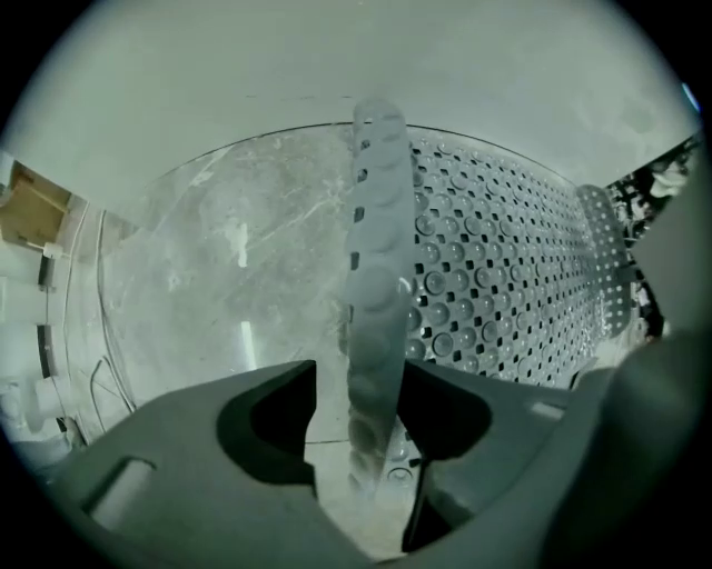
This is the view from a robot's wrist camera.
1. Please tell me the depth of the spot at (267, 352) as seen from the camera. In mm, please. Just the number.
126
2. Which is nearer to the camera, would you say: the spot at (210, 285) or the spot at (463, 197)?
spot at (210, 285)
3. Let me know the depth of the spot at (476, 235). In mm, please. Just the number.
146
